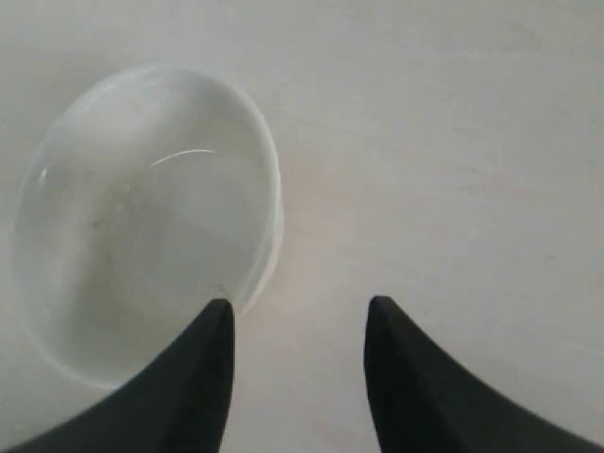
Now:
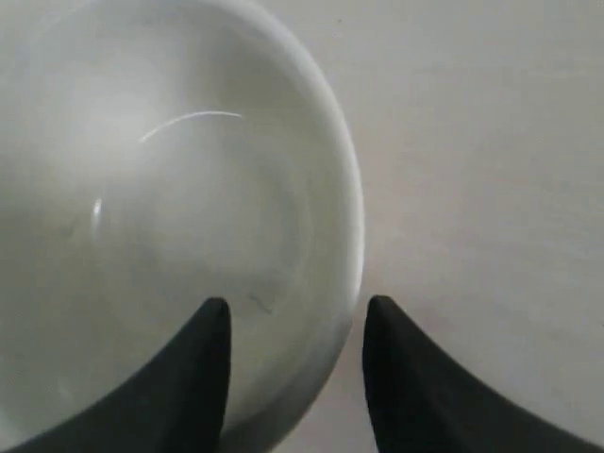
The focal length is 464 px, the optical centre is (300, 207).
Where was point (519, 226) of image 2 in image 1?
[383, 254]
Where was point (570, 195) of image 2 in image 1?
[414, 237]
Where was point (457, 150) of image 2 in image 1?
[352, 199]
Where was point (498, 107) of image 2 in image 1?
[380, 173]
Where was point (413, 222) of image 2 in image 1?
[320, 245]
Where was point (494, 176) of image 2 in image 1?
[372, 219]
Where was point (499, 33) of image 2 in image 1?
[387, 122]
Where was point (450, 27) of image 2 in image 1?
[357, 112]
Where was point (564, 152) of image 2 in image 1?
[415, 208]
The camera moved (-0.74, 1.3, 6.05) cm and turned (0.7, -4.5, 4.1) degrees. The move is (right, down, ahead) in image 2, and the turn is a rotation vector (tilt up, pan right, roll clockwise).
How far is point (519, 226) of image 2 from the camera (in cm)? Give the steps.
Same point in image 1: (383, 254)
Lens distortion: small
With the camera's turn undone = (383, 254) rotated by (-0.7, 4.5, -4.1) degrees = (425, 253)
Shift in x = 425 - 519 = -94 px
Pixels from centre = 425 - 300 = 125 px
Depth = (focal length * move right - pixels from centre * move ahead) / shift = (464 * (-0.74) - 125 * 6.05) / (-94) = (-343.36 - 756.25) / (-94) = -1099.61 / (-94) = 11.7 cm
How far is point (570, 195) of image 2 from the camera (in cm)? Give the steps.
Same point in image 1: (414, 237)
Lens distortion: small
With the camera's turn undone = (414, 237) rotated by (-0.7, 4.5, -4.1) degrees = (456, 234)
Shift in x = 456 - 570 = -114 px
Pixels from centre = 456 - 300 = 156 px
Depth = (focal length * move right - pixels from centre * move ahead) / shift = (464 * (-0.74) - 156 * 6.05) / (-114) = (-343.36 - 943.8) / (-114) = -1287.16 / (-114) = 11.3 cm
